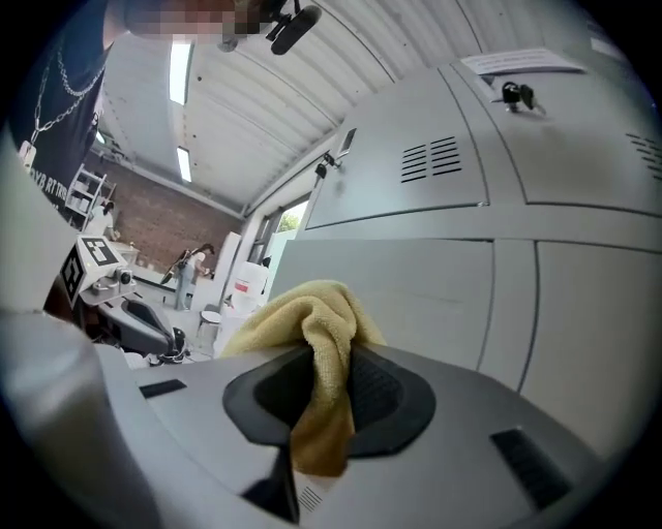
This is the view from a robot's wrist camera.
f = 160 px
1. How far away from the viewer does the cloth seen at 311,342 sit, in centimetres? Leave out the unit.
8.9
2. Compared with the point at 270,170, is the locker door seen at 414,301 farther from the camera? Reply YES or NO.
NO
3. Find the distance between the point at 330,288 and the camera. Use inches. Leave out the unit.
4.2
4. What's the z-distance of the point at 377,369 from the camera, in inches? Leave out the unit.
2.8
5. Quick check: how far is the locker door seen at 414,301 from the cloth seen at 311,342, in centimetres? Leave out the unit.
8.1
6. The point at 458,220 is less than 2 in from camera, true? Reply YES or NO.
NO
